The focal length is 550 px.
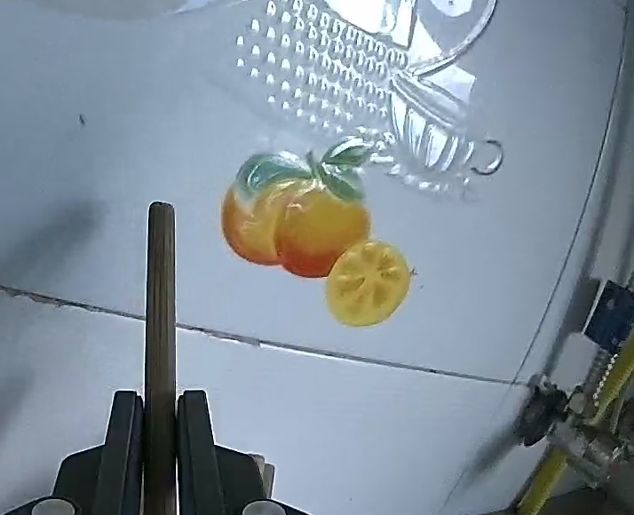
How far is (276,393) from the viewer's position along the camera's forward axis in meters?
0.227

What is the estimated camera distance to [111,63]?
152 mm

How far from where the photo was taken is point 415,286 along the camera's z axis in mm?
251

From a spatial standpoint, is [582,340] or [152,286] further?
[582,340]

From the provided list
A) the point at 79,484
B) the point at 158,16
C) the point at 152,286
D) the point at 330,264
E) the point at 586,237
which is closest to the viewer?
the point at 79,484

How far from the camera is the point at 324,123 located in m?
0.199

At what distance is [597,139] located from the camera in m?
0.312

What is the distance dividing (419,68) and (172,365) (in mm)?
157

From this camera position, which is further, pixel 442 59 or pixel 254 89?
pixel 442 59

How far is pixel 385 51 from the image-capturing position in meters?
0.205

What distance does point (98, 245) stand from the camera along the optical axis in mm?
167

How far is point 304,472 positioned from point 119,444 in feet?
0.565

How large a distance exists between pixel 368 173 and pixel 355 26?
0.187 feet

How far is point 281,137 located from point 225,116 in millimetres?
22

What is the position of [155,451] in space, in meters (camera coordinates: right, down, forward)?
(-0.033, 0.043, 0.111)

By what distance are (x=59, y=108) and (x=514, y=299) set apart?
25.3 cm

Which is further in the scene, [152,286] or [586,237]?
[586,237]

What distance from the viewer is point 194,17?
161 millimetres

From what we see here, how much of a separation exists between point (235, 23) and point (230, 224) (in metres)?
0.069

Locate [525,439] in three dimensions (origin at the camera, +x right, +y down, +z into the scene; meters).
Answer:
(0.154, 0.124, 0.360)

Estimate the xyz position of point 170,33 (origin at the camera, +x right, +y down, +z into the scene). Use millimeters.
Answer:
(-43, -71, 159)

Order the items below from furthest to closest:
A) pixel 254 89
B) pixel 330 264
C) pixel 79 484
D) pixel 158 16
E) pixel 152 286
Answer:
pixel 330 264 > pixel 254 89 > pixel 158 16 > pixel 152 286 > pixel 79 484

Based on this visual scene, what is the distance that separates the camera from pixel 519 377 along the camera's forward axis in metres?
0.335
